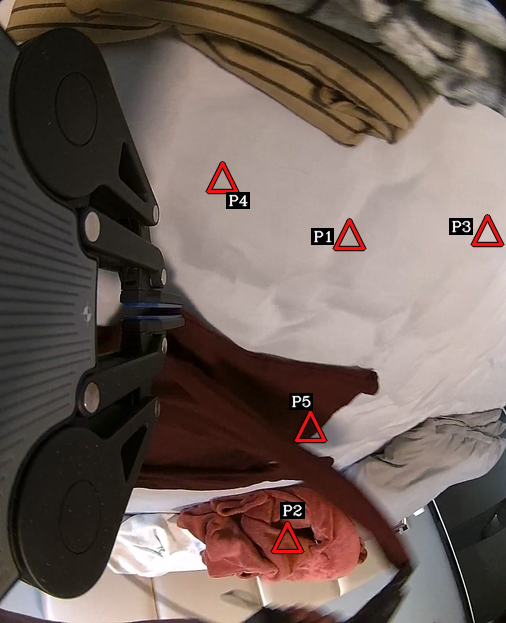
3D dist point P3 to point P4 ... 24.7 cm
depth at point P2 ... 50.6 cm
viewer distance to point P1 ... 18.0 cm
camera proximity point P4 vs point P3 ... point P4
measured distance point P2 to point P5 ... 41.2 cm
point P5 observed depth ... 31.8 cm
